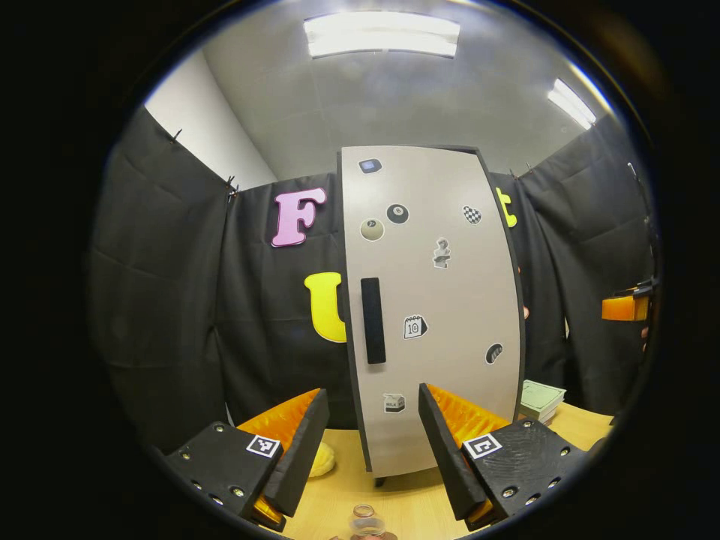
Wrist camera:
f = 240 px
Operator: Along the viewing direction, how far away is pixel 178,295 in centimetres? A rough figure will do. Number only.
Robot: 83
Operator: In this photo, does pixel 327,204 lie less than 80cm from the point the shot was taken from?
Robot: nope
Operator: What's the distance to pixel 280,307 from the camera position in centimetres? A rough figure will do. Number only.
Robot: 97
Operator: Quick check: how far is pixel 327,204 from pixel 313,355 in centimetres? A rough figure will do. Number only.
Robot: 78
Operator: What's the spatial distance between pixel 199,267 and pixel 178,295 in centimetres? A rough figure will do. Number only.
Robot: 21
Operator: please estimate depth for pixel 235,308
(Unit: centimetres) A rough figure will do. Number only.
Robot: 100
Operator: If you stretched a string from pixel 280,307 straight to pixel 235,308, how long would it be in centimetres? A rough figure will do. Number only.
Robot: 24
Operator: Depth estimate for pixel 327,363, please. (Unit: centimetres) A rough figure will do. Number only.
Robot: 89
